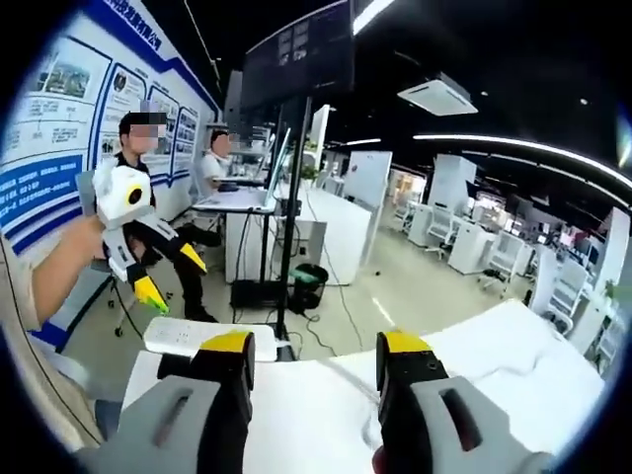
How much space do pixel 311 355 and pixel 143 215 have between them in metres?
1.18

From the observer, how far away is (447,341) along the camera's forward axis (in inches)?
13.82

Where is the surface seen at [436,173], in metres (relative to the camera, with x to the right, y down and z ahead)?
(3.184, -1.758, 4.573)

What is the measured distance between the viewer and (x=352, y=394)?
0.24m

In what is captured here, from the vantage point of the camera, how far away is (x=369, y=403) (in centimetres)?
22.0

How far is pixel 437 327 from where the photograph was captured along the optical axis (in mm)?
1480

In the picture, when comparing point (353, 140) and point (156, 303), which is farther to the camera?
point (353, 140)

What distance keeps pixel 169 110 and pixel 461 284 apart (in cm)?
475.5

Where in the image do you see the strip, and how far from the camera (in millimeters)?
(193, 335), 269 millimeters

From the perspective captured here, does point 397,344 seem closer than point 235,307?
Yes

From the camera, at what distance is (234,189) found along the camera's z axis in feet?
2.83

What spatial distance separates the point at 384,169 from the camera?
1.95 m

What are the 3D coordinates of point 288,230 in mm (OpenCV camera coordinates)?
(-105, -39, 818)

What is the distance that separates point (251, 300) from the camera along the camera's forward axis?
146.5 cm

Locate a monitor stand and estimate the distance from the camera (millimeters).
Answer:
[288,217], 794 millimeters

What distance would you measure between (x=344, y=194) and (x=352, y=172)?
32.6cm

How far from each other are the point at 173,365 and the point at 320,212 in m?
1.58

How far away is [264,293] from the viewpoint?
1536mm

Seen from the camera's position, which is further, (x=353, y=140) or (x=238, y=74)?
(x=353, y=140)
